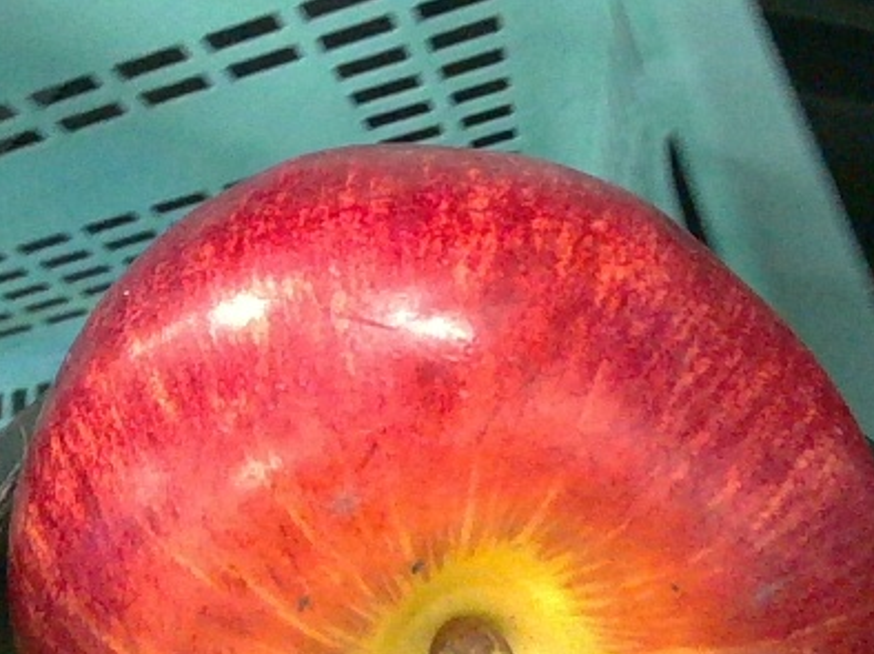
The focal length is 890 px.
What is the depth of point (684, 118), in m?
0.18
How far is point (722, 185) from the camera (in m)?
0.17
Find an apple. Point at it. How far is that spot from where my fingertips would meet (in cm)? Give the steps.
Where the fingertips would meet: pixel (422, 419), depth ≈ 10.0 cm
Apple: pixel (429, 448), depth ≈ 6.1 cm
Ahead = object depth - fingertip depth = 6.1 - 10.0 = -3.9 cm
Right of the fingertips ≈ -0.3 cm
Down from the fingertips ≈ -0.7 cm
Straight-line distance = √(ahead² + right² + down²) = √((-3.9)² + (-0.3)² + (-0.7)²) = 4.0 cm
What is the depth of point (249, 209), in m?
0.07
